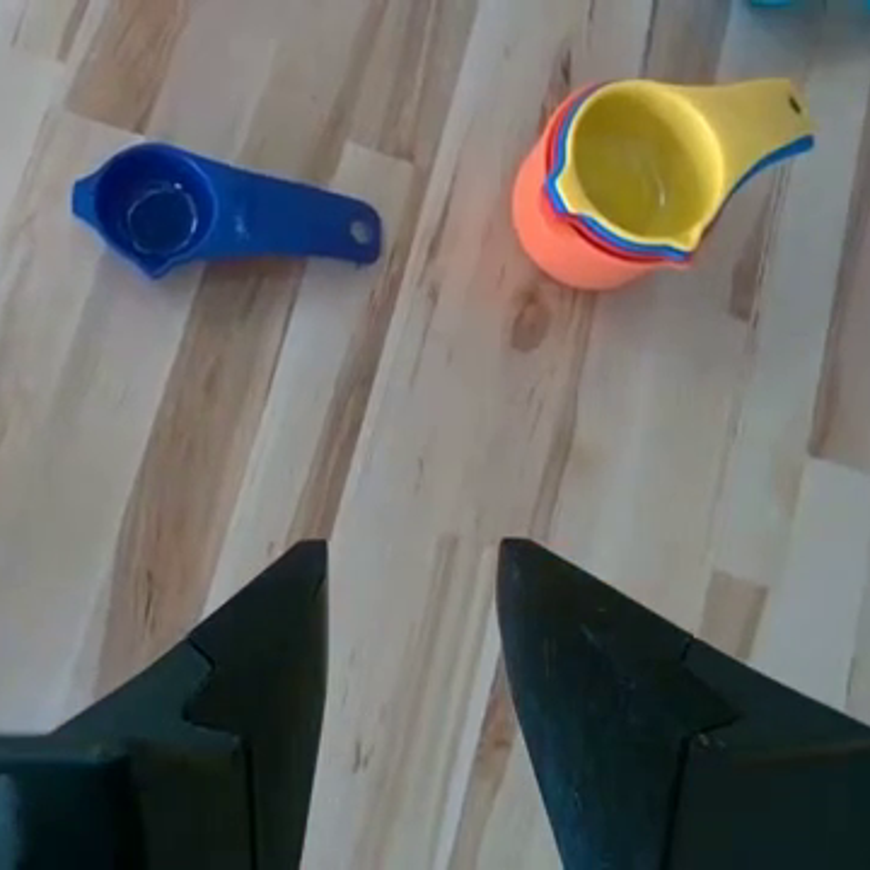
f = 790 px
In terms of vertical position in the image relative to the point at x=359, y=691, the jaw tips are further up.
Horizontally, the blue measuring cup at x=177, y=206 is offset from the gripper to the left.
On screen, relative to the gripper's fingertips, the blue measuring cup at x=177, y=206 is higher.
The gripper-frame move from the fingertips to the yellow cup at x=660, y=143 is 122 millimeters to the right, 62 millimeters up and 262 millimeters forward.
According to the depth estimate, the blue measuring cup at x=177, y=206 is 347 millimeters from the camera.
